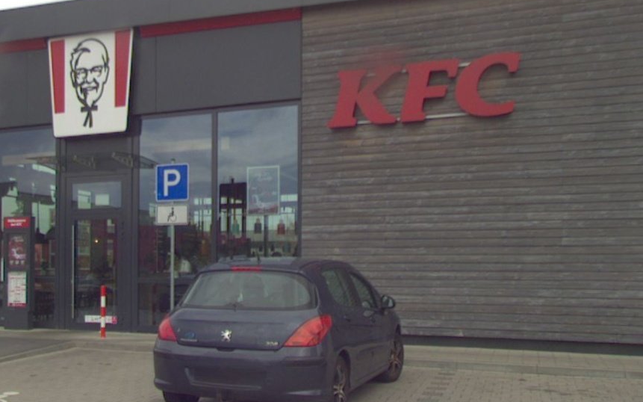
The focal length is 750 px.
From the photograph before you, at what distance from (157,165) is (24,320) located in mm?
4456

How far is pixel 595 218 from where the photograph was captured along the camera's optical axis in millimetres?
11887

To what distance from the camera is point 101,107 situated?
13980 millimetres

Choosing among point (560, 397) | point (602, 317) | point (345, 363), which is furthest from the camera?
point (602, 317)

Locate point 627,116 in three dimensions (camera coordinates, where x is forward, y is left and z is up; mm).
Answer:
(11924, -4311, 1149)

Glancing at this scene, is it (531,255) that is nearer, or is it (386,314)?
(386,314)

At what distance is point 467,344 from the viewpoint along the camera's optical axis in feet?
40.2

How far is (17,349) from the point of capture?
11361 millimetres

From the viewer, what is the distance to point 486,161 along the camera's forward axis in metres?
12.3

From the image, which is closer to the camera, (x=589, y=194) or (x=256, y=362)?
(x=256, y=362)

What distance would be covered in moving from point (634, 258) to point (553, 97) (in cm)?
257

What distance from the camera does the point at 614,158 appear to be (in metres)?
11.9

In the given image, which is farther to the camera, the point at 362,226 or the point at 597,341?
the point at 362,226

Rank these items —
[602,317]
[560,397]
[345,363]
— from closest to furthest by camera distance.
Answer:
[345,363], [560,397], [602,317]

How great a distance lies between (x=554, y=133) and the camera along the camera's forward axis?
12107mm

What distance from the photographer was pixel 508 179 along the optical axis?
1221 centimetres

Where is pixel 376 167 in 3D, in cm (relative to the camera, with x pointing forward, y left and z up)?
(1272, -85, 53)

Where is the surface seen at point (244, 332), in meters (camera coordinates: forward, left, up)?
(6.43, 0.67, -1.11)

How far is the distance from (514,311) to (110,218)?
7321mm

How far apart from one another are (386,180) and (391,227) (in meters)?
0.76

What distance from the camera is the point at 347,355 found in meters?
6.36

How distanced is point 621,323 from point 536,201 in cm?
207

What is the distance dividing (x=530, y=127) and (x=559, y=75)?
833mm
